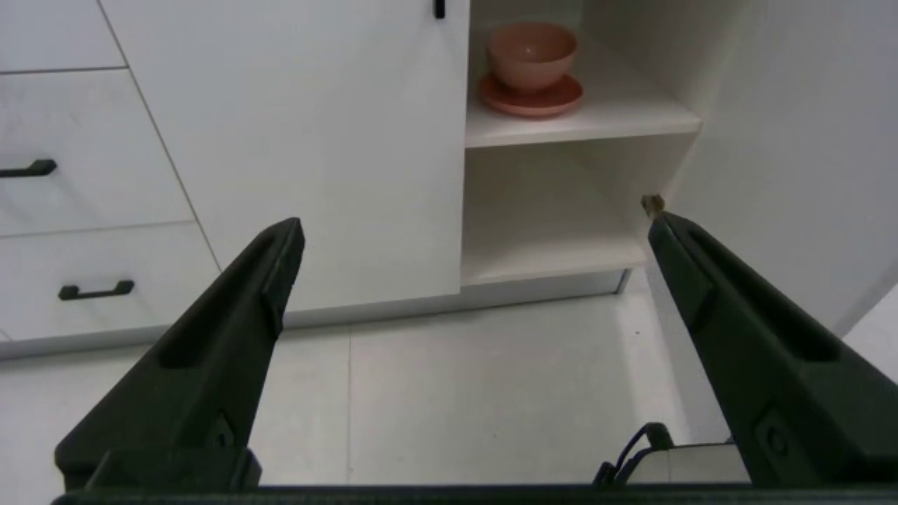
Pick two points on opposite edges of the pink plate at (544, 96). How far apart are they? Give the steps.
Real size: about 15.9 cm
Opposite edges: (480, 94), (581, 98)
Size in pixels = sqrt((581 - 480)^2 + (98 - 94)^2) = 101 px
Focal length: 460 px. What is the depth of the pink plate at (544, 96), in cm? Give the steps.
Depth = focal length * real size / size in pixels = 460 * 15.9 / 101 = 72.4 cm
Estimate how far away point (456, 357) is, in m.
0.86
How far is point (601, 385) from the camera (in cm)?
82.0
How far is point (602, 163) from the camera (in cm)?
98.2
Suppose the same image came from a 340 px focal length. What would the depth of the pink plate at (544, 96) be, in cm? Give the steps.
Depth = focal length * real size / size in pixels = 340 * 15.9 / 101 = 53.5 cm
